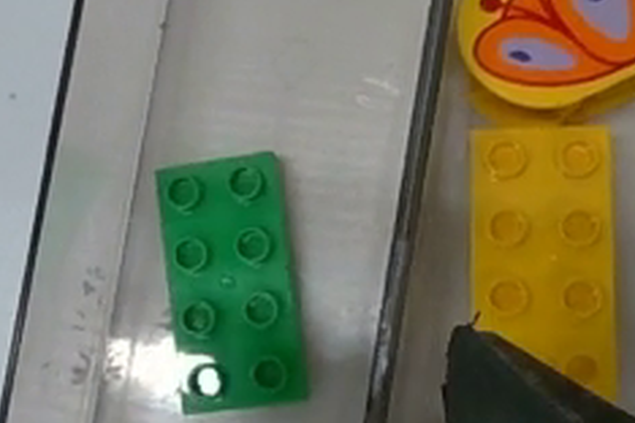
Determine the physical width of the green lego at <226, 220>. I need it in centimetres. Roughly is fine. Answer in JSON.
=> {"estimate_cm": 3}
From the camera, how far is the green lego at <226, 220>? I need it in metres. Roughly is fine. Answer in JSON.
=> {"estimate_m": 0.27}
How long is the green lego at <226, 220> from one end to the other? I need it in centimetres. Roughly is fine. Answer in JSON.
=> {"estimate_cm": 6}
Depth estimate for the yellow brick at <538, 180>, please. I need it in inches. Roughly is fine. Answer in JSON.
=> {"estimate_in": 10}
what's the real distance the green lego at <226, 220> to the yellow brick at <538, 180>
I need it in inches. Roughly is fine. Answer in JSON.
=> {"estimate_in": 3}
